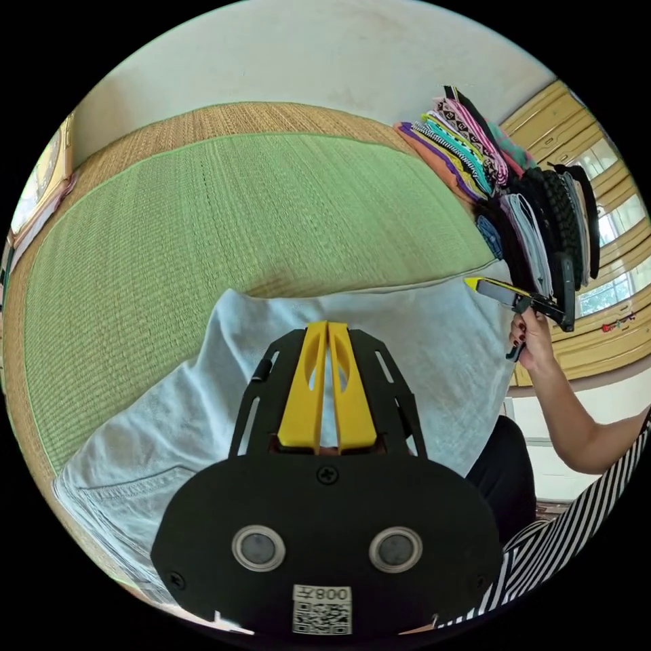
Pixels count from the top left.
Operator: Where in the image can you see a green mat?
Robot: column 203, row 224
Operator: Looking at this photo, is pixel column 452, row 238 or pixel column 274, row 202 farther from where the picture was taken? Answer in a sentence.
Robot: Pixel column 452, row 238 is the farther one.
